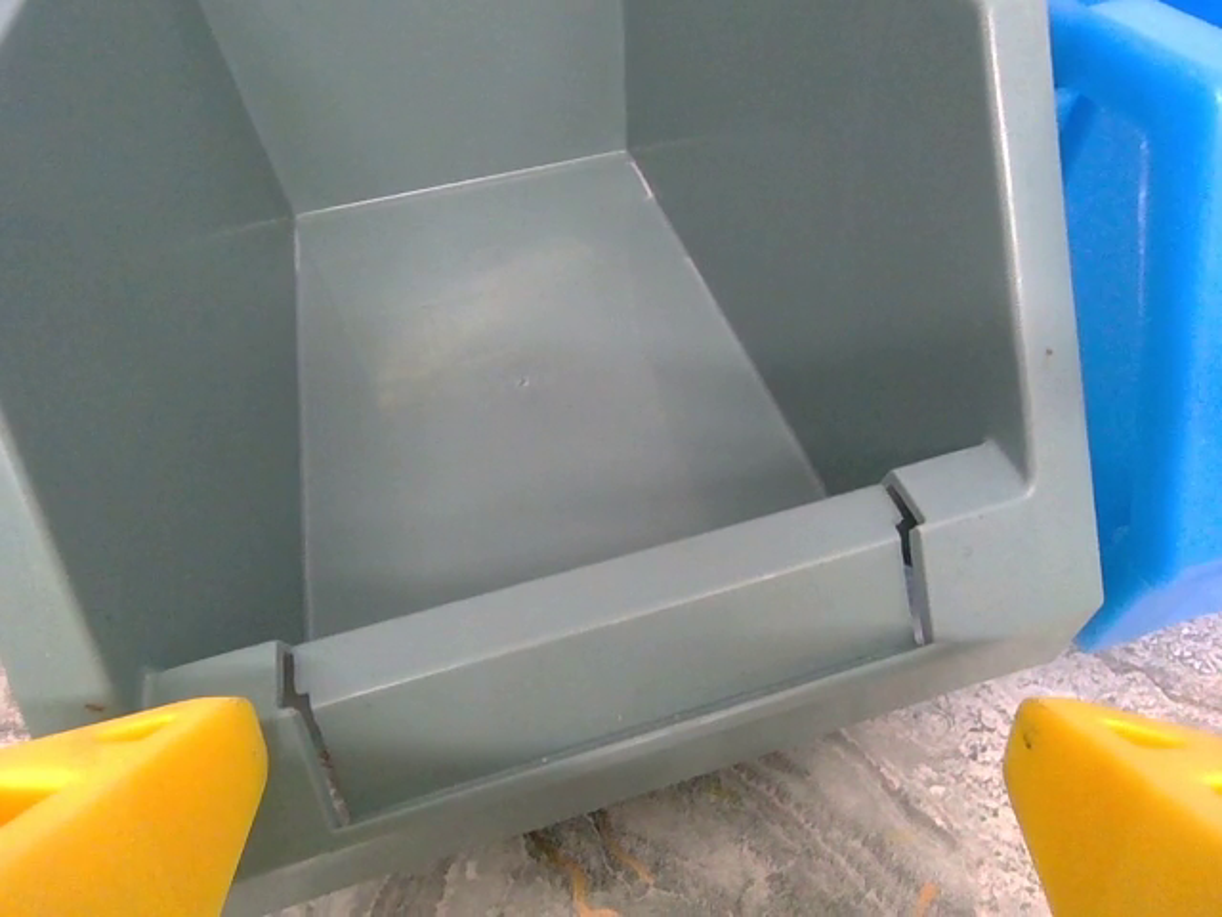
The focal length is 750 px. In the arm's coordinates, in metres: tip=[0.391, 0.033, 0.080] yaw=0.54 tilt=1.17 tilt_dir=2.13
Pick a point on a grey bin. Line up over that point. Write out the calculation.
Grey bin: at (611, 650)
Going straight down, the gripper lands at: (637, 812)
Error right in the picture ≈ -0.003 m
Error up in the picture ≈ 0.016 m
Picture right, in the arm's axes = (cos(yaw), sin(yaw)) = (cos(0.54), sin(0.54)) = (0.858, 0.514)
Picture up, in the arm's axes = (-sin(yaw), cos(yaw)) = (-0.514, 0.858)
Move = error right · picture right + error up · picture up = -0.003 · (0.858, 0.514) + 0.016 · (-0.514, 0.858) = (-0.011, 0.012) m
New position = tip + move = (0.391, 0.033) + (-0.011, 0.012) = (0.380, 0.045) m
Distance to move = √((-0.011)² + 0.012²) = 0.016 m
Lined up before the move (within 0.02 m)? 0.016 < 0.02, so yes
